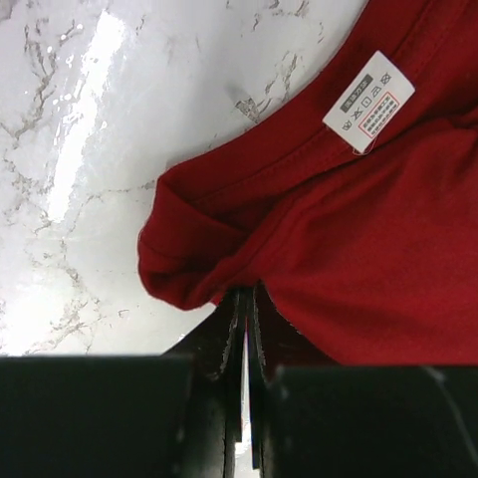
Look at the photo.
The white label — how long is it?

2.5 cm.

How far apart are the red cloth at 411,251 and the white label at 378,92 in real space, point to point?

6.7 cm.

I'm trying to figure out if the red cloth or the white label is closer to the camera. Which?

The white label.

